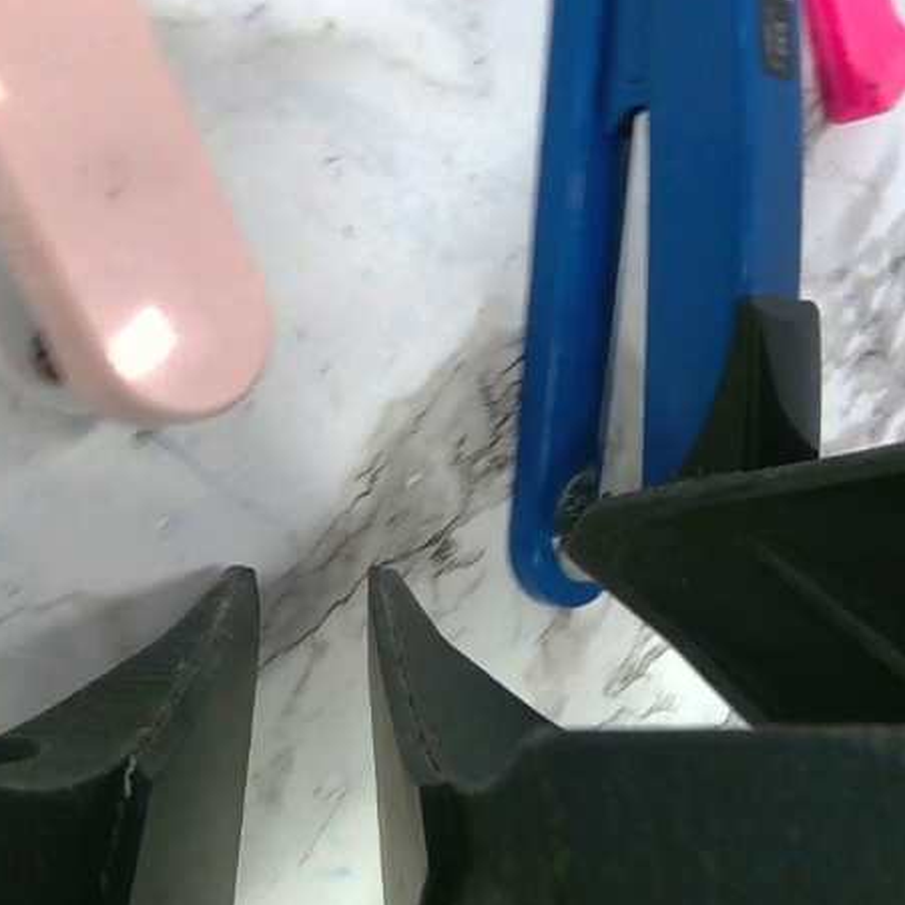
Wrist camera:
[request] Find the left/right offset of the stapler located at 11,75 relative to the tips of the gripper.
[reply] 2.7 cm to the left.
